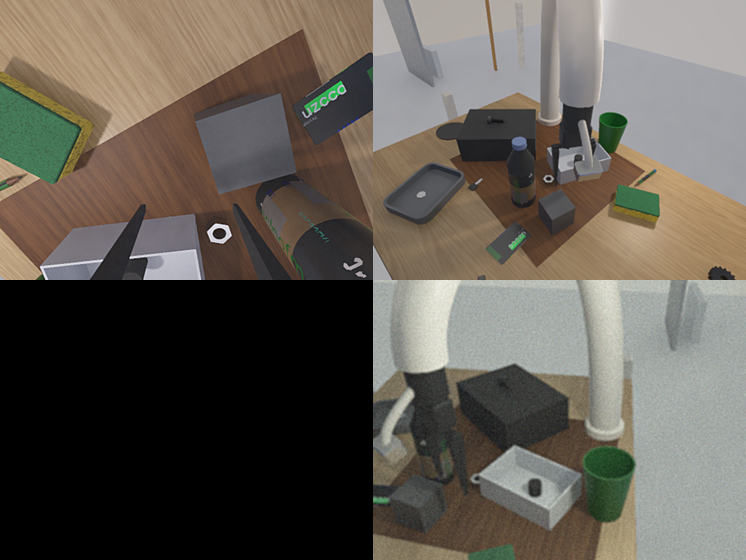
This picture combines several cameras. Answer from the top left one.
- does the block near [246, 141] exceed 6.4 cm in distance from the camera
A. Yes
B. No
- A
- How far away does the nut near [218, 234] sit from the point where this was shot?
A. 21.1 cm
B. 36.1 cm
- A
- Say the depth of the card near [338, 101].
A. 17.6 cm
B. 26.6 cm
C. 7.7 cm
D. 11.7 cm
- A
